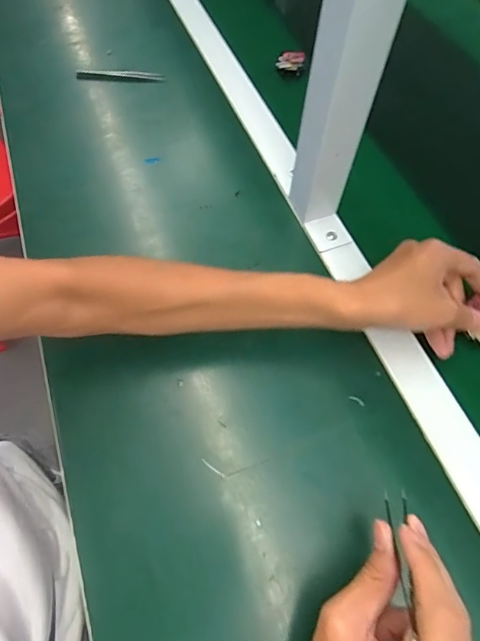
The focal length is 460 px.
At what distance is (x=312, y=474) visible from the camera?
403 mm

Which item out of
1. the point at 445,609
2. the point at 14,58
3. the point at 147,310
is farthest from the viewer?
the point at 14,58

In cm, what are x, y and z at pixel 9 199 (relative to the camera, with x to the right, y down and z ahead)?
(-45.8, -24.3, 84.7)

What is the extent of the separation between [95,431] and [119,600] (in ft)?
0.407

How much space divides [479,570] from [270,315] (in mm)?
243

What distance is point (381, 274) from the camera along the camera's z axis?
0.394 meters

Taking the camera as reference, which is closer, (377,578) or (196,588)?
(377,578)

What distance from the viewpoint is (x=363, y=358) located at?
0.447 metres

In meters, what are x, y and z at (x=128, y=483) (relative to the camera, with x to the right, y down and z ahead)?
(-0.096, 0.133, 0.400)

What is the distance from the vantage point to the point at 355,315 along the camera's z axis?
0.383 metres

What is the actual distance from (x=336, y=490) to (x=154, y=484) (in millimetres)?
148

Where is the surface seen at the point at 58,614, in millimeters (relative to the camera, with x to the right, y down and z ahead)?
(-172, 270, 458)

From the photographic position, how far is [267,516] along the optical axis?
0.391 m

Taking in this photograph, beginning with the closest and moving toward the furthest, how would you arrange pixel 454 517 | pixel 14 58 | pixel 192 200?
pixel 454 517
pixel 192 200
pixel 14 58

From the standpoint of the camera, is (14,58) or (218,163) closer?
(218,163)

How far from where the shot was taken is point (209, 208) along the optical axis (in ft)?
1.669

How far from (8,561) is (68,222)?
327 mm

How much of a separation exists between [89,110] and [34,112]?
77 millimetres

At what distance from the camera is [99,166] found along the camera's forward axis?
0.536m

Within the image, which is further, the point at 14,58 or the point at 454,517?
the point at 14,58

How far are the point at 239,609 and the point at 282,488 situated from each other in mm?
87

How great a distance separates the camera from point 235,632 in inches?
14.30

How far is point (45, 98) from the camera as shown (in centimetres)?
58.3
